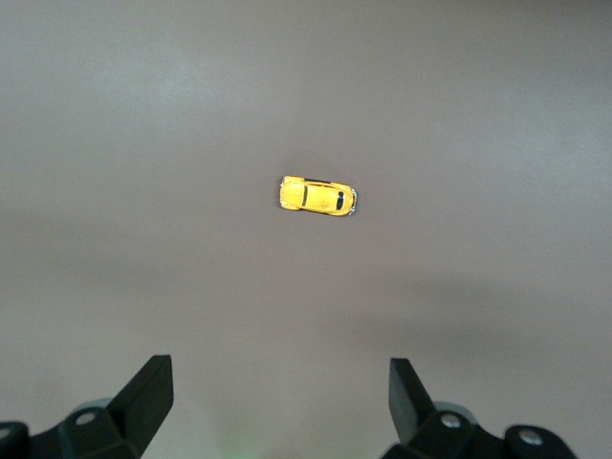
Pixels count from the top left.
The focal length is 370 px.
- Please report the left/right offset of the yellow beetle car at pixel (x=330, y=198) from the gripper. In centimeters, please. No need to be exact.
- Right by 4 centimeters.
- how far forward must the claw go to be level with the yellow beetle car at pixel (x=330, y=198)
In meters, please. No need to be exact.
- Approx. 0.36 meters.
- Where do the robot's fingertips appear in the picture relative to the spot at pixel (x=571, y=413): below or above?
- Above.
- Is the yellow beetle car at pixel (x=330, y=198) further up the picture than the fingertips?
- Yes.
